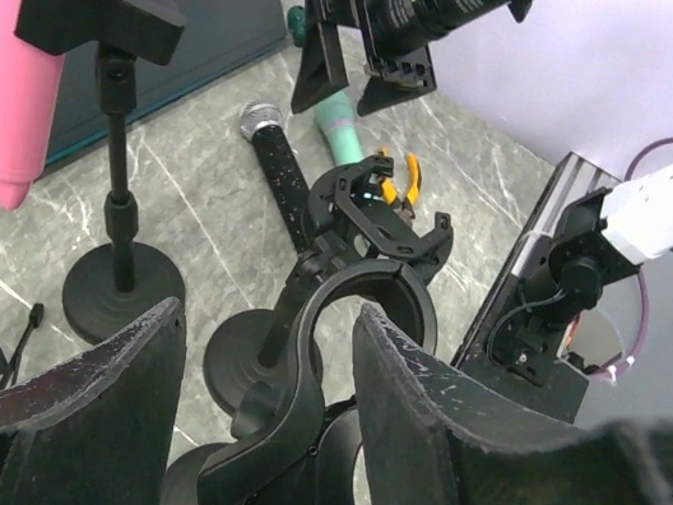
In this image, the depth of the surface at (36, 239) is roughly 0.506 meters.
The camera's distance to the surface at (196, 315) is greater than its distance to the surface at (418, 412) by 0.436 meters.
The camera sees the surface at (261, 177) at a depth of 0.629 meters.
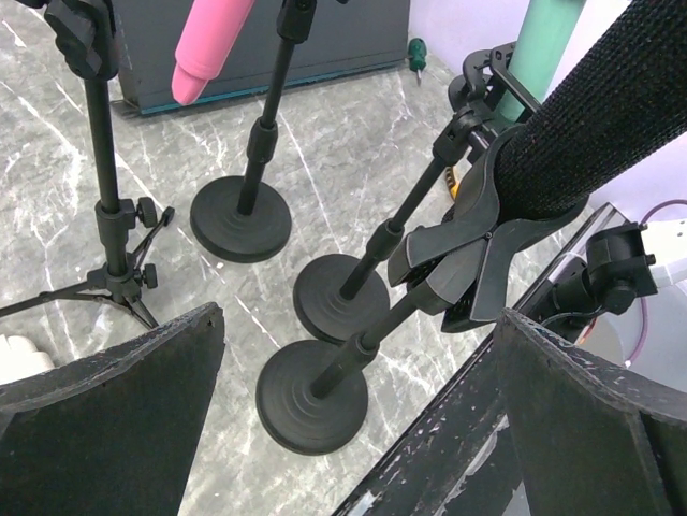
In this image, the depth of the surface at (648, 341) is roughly 0.652 meters.
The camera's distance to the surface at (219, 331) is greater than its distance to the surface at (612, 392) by 0.071 meters.
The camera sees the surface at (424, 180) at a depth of 0.350 meters.
